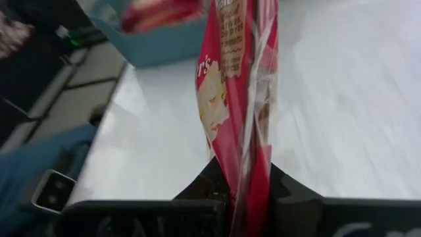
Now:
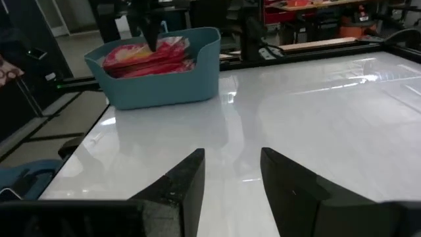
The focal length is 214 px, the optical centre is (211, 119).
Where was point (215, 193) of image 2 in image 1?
hidden
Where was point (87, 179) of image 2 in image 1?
[119, 150]
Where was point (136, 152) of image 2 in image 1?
[161, 118]
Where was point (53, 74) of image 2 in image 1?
[63, 28]
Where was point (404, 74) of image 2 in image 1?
out of view
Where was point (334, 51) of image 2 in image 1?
out of view
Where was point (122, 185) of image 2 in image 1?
[152, 156]
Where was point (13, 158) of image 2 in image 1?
[59, 106]
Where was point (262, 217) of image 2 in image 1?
hidden
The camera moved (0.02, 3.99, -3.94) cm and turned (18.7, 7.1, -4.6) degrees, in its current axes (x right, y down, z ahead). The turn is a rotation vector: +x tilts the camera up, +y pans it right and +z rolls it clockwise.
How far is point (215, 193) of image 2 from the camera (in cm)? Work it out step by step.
Match in image 1: hidden, so can't triangulate
Depth by eye ~ 24.9 cm
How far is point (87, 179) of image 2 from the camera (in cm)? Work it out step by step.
Match in image 1: (119, 150)
Lens distortion: small
Without the rotation = (119, 150) rotated by (-18.7, -7.1, 4.6) degrees = (67, 222)
Parallax in y = 222 - 179 = 43 px
Pixels from centre = 222 - 119 = 103 px
Depth = (focal length * move down - pixels from centre * move ahead) / parallax = (214 * 3.99 - 103 * (-3.94)) / 43 = (853.86 - (-405.82)) / 43 = 1259.68 / 43 = 29.3 cm
